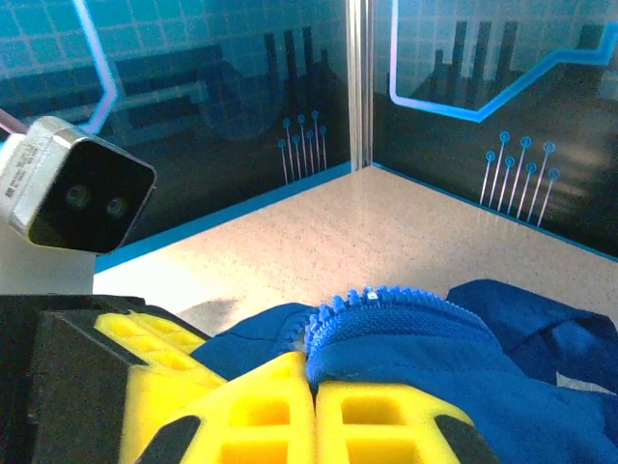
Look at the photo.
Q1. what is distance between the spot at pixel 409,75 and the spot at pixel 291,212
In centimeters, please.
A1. Best guess: 35.7 cm.

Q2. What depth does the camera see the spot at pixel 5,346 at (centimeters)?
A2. Maybe 11.9 cm.

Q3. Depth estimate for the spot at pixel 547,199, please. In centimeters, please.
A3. Depth: 60.9 cm.

